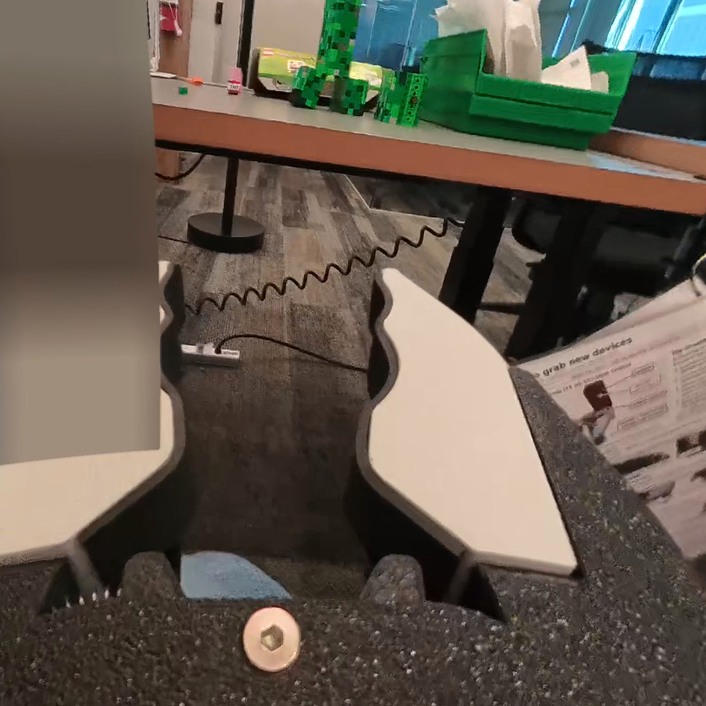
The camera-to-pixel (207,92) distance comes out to 64 cm.
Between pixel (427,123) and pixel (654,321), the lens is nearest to pixel (654,321).
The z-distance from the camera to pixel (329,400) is 133 cm.
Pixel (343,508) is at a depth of 103 cm.
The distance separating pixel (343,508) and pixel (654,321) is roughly 68 cm.
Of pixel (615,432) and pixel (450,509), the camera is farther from pixel (615,432).
